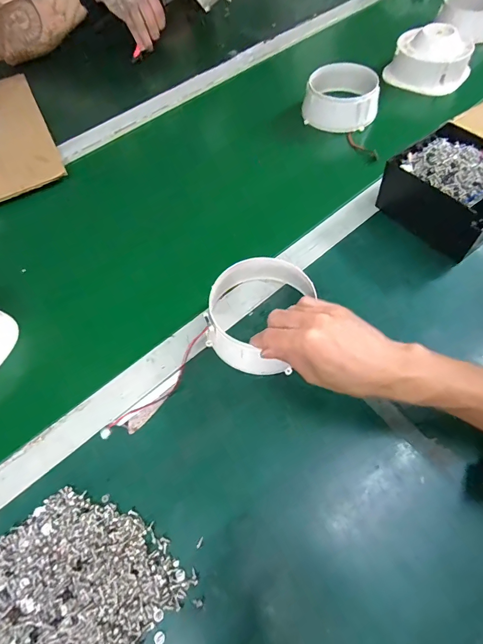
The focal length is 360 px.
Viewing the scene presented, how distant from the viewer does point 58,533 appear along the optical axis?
0.32m

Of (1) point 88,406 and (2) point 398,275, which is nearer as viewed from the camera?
(1) point 88,406

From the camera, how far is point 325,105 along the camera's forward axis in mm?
591

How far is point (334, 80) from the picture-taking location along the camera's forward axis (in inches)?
24.09

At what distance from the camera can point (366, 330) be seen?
0.32m

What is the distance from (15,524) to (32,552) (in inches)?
1.28

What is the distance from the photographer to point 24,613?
0.942 feet

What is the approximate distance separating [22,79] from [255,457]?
867mm

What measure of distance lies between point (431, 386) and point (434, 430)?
7.9cm

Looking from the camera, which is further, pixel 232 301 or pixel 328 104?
pixel 328 104

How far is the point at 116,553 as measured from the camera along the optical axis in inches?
11.99

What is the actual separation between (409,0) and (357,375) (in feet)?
3.73

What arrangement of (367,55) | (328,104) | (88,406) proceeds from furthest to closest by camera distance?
1. (367,55)
2. (328,104)
3. (88,406)

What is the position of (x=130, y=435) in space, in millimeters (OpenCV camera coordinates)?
(-111, 114, 359)

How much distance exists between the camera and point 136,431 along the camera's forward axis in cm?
36.0

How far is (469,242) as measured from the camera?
16.55 inches

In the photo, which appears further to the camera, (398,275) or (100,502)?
(398,275)

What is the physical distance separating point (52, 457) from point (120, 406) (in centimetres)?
7.7

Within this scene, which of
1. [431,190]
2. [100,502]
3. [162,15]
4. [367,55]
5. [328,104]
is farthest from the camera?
[367,55]

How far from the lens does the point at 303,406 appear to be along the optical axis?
36.5 centimetres

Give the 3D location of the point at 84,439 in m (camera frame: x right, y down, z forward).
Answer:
(-0.156, 0.116, 0.356)

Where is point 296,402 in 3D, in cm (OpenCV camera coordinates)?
(5.6, 8.3, 36.7)

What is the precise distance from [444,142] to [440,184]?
8.6cm
